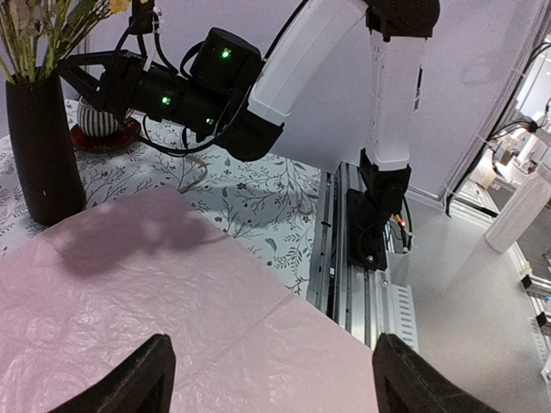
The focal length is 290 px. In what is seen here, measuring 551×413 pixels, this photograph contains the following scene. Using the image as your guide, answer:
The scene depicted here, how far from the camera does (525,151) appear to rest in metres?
0.833

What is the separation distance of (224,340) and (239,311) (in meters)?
0.042

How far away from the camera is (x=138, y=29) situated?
0.249 meters

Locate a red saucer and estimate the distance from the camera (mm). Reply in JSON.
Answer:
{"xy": [89, 142], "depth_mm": 494}

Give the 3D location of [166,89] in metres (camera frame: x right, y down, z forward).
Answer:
(-0.118, -0.125, 0.295)

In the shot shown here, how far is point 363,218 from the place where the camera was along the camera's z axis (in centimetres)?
47.8

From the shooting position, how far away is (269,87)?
1.014 feet

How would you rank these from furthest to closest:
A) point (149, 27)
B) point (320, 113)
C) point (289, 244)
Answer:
point (320, 113), point (289, 244), point (149, 27)

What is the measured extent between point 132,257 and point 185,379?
0.171 meters

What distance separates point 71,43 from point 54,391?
1.198ft

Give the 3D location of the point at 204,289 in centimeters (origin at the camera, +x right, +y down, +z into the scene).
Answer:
(-8.4, 10.7, 34.3)

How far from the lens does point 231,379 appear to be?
26.8 cm

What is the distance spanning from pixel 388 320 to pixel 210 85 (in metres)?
0.381

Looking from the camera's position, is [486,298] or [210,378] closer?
[210,378]

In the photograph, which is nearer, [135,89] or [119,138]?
[135,89]

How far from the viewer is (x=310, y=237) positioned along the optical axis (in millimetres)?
466

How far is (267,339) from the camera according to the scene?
313mm

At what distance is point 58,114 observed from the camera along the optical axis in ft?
0.924
